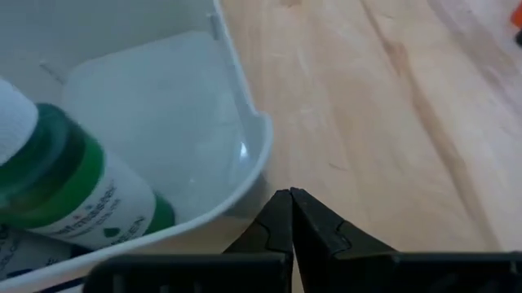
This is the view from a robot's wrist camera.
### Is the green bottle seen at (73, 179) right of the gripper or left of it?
left

